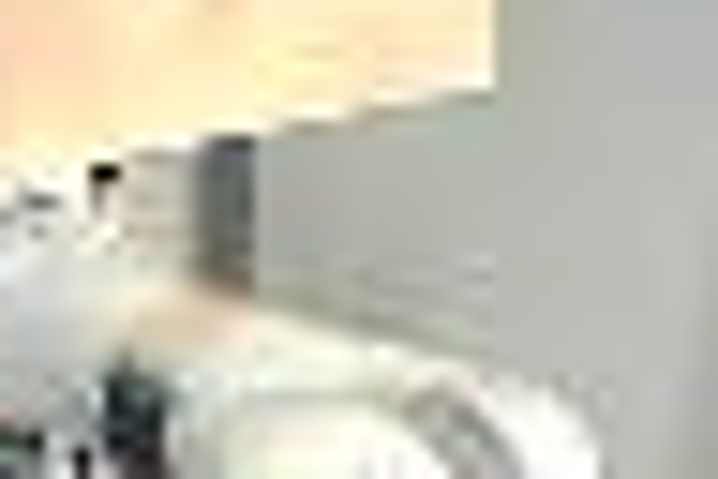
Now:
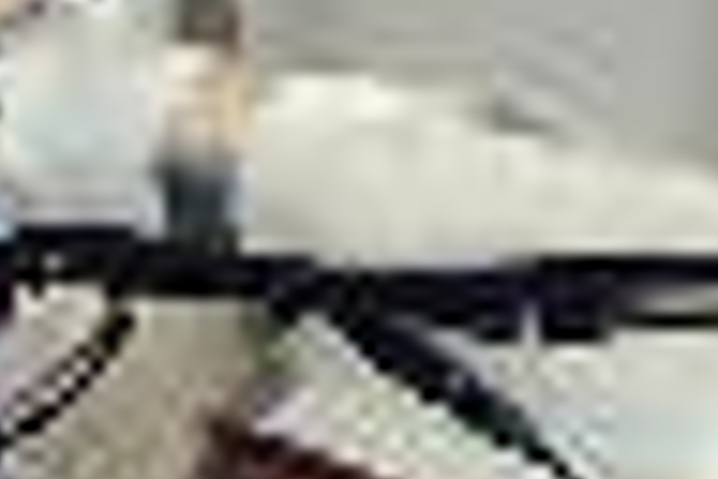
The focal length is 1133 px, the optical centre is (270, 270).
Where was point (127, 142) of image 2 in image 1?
[85, 352]
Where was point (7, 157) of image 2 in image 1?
out of view
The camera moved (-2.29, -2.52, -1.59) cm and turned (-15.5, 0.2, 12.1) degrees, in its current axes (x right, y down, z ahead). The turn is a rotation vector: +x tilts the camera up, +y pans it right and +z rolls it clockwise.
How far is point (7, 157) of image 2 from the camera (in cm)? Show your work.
Same point in image 1: out of view, so can't triangulate
Depth by eye ~ 55.4 cm
